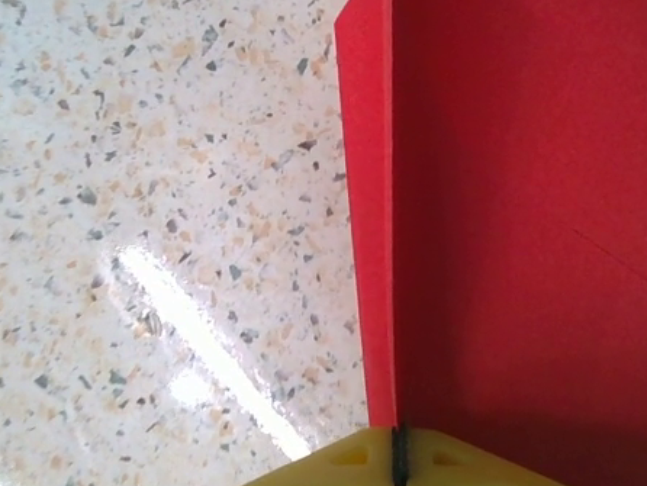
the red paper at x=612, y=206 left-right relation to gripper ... Right.
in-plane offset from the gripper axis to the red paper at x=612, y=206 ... Right 1.4 inches / up 1.5 inches.
